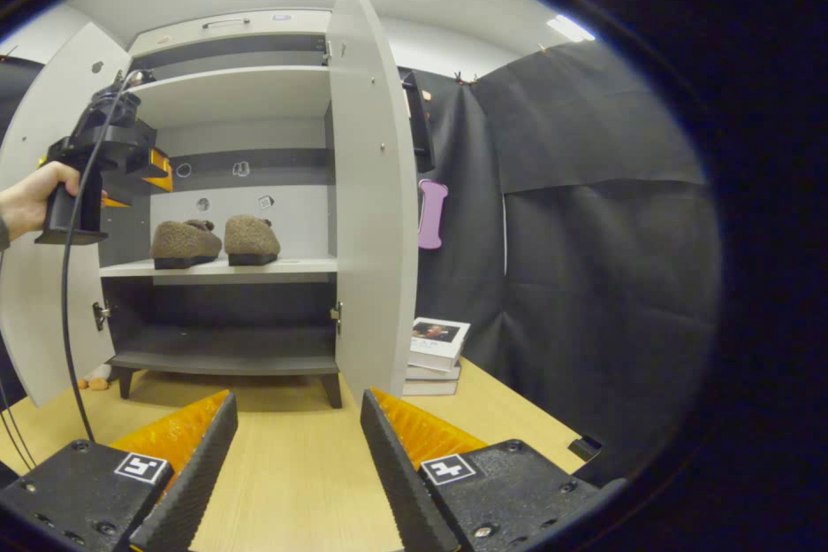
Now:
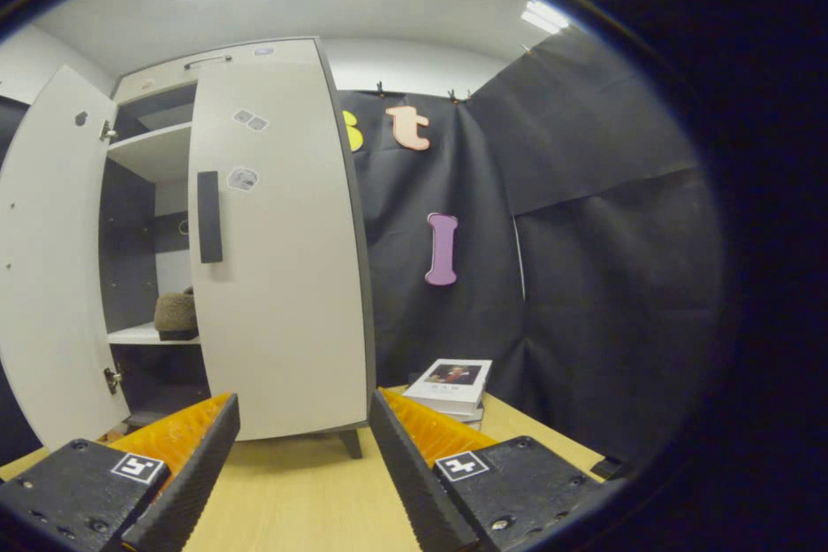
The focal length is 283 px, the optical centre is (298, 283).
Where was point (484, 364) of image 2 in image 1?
[463, 326]
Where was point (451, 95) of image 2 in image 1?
[457, 76]
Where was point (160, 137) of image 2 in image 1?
[170, 85]
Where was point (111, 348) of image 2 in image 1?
[102, 281]
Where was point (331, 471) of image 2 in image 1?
[312, 418]
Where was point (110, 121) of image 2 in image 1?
[123, 70]
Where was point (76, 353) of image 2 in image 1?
[66, 290]
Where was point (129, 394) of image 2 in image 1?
[115, 332]
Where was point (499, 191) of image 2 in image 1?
[492, 169]
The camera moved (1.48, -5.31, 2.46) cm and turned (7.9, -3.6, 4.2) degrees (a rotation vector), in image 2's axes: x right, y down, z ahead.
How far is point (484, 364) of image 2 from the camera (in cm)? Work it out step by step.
In image 1: (463, 326)
Lens distortion: too large to triangulate
Depth ≈ 63.7 cm
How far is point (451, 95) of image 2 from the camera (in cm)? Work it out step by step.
In image 1: (457, 76)
Lens distortion: too large to triangulate
Depth ≈ 87.3 cm
